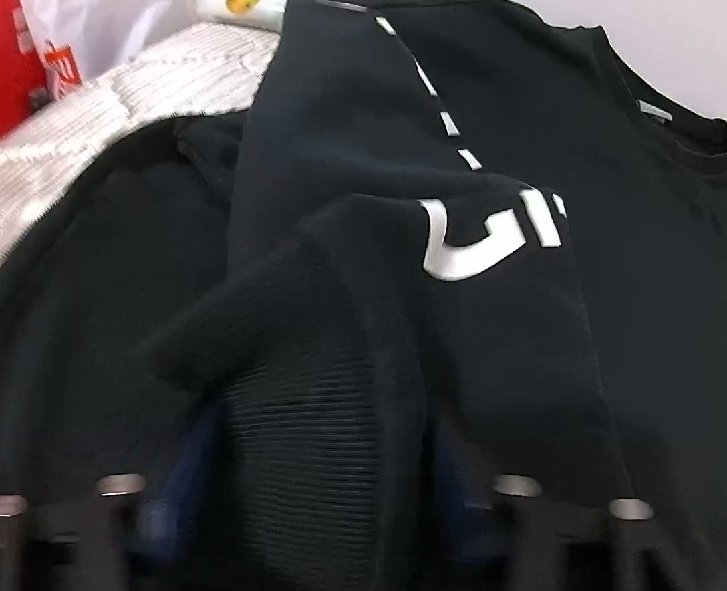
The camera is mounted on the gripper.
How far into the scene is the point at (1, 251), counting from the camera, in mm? 145 mm
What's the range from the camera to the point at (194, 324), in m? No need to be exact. 0.09 m
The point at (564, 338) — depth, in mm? 102 mm
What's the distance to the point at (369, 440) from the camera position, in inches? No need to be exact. 3 in
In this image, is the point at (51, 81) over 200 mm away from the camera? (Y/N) Y
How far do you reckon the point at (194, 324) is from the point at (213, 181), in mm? 98 mm
